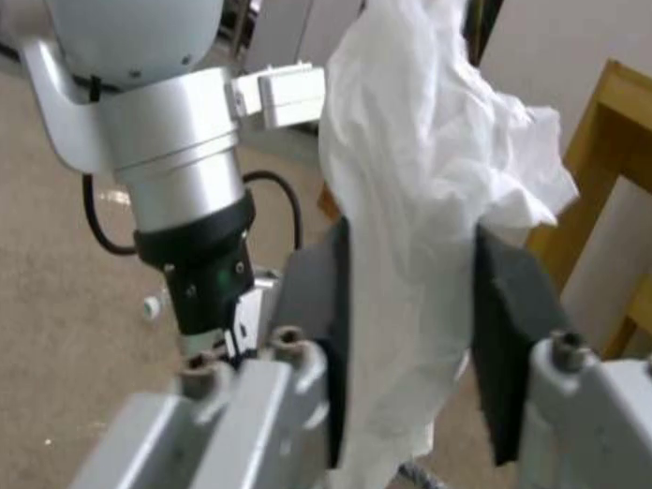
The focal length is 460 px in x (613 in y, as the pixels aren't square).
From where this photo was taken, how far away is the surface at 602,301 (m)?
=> approximately 1.761 m
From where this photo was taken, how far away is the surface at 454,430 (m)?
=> approximately 1.043 m
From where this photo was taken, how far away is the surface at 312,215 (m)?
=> approximately 1.698 m
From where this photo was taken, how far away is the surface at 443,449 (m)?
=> approximately 0.981 m
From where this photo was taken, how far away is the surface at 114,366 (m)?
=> approximately 0.794 m
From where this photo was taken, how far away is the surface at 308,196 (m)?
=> approximately 1.819 m
